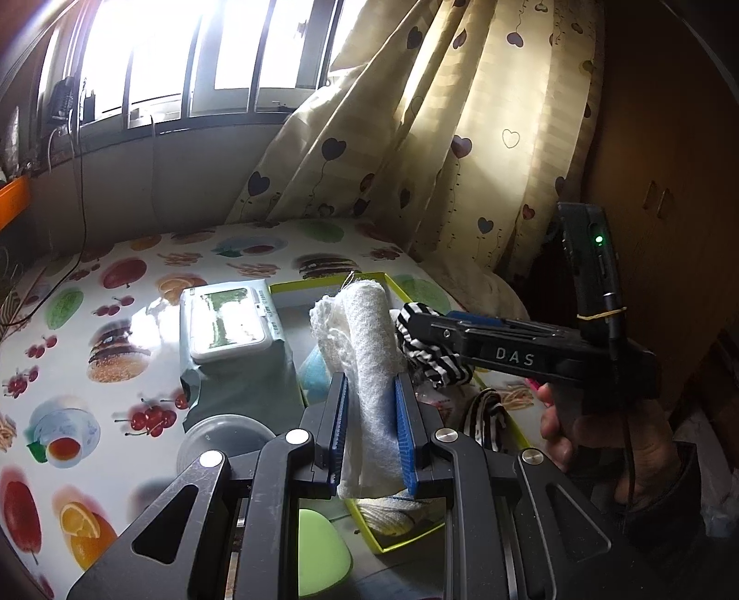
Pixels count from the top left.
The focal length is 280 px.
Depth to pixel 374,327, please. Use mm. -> Approximately 129 mm.
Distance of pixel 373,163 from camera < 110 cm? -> Yes.
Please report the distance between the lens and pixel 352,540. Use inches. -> Approximately 5.9 in.
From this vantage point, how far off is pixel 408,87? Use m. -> Approximately 0.448 m.
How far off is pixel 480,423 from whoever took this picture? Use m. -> Approximately 0.195 m.
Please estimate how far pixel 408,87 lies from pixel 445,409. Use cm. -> Approximately 58.8 cm.
